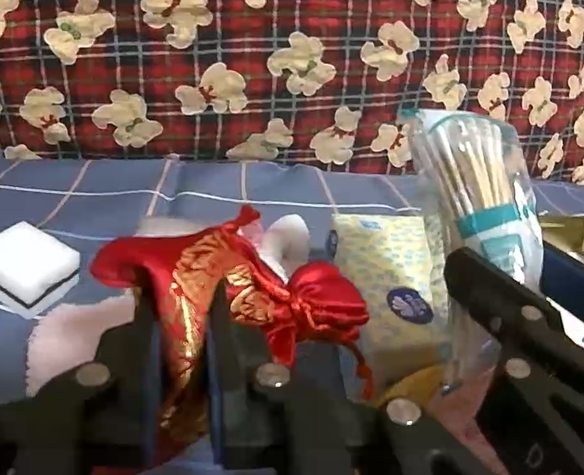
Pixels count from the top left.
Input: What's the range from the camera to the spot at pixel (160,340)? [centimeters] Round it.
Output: The depth is 10 cm.
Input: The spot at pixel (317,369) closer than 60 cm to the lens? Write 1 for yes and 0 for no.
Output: 1
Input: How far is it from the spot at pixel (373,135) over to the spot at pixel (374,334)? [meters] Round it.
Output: They're about 0.37 m apart.
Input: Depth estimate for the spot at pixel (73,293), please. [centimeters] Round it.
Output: Somewhere near 25 cm.
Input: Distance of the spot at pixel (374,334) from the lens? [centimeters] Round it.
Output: Somewhere near 19 cm.
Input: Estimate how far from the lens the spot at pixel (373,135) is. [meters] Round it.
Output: Its depth is about 0.52 m.
